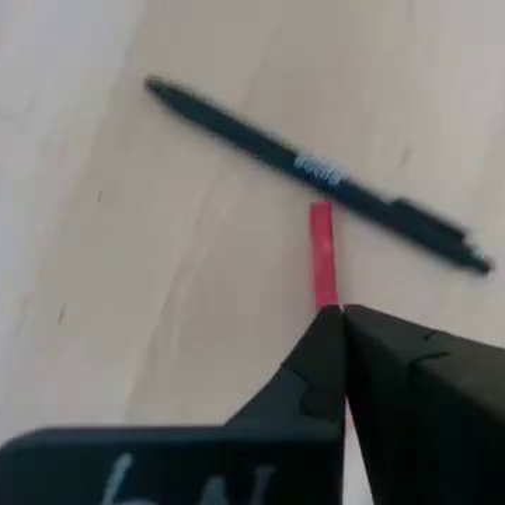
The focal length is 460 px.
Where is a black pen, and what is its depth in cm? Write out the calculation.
Location: (434, 233)
Edge pixels: (146, 84), (488, 261)
Apparent size = sqrt((488 - 146)**2 + (261 - 84)**2) = 385 px
Real size ~ 14.7 cm
Depth = focal length * real size / apparent size = 460 * 14.7 / 385 = 17.6 cm
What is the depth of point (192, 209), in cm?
17.1
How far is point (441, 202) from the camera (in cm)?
17.4
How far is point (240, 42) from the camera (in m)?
0.174
